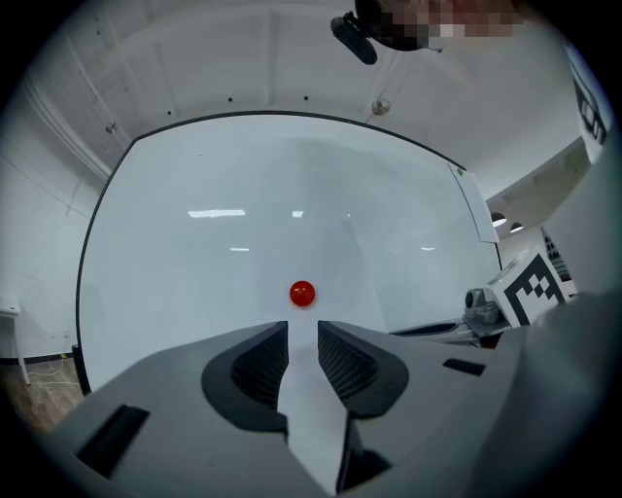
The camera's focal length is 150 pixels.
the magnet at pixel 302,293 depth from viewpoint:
16.6 centimeters
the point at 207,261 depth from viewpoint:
16.8 centimeters
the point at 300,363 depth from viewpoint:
15.2 centimeters
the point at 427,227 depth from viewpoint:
23.8 centimeters
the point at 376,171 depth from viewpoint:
25.1 centimeters
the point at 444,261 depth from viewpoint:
22.7 centimeters
